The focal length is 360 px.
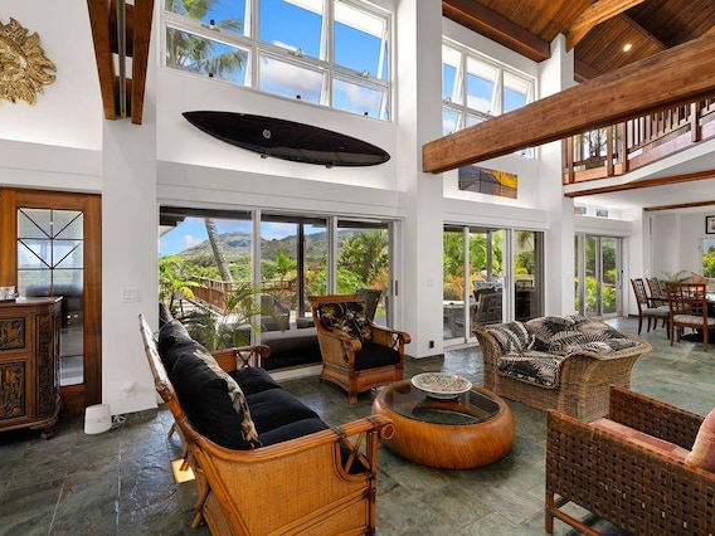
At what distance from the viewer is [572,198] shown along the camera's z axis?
23.9ft

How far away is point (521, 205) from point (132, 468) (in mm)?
7052

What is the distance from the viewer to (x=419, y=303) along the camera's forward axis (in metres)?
5.27

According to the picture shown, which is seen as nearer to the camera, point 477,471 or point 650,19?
point 477,471

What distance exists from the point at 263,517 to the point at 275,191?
11.5ft

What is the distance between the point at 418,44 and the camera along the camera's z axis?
5262 millimetres

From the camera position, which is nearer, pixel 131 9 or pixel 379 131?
pixel 131 9

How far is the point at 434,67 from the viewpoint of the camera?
5.43 m

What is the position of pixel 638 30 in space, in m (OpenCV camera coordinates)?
(5.79, -4.90, 7.64)

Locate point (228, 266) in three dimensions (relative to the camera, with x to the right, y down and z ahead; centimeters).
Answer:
(-152, -2, 425)

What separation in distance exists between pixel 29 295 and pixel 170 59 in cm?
280

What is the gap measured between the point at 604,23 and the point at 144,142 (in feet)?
29.4

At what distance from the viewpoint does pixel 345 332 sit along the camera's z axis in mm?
4111

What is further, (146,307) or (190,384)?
(146,307)

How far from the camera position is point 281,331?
4.40 meters

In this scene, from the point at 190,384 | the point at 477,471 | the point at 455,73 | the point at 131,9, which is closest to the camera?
the point at 190,384

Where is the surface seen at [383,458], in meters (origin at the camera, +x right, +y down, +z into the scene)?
(0.19, 1.39, 2.67)

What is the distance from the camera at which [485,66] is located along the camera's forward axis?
6830 millimetres

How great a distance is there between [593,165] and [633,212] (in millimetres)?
3660

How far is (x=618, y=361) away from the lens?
10.7 ft

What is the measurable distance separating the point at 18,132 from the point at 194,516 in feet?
11.5

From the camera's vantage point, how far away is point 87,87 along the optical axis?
3.38 m

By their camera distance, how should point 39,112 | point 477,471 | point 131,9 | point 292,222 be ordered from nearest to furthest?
point 131,9
point 477,471
point 39,112
point 292,222
